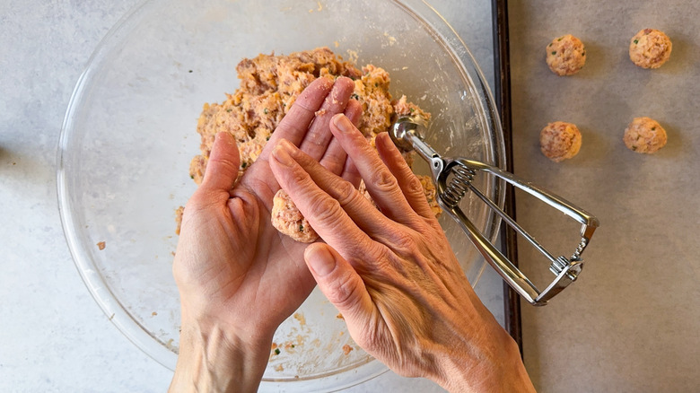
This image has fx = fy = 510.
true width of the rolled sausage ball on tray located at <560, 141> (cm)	3
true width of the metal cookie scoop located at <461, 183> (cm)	5
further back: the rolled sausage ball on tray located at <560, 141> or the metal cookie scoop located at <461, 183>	rolled sausage ball on tray
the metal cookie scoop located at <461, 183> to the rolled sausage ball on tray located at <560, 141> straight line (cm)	14
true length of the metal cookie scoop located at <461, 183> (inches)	6
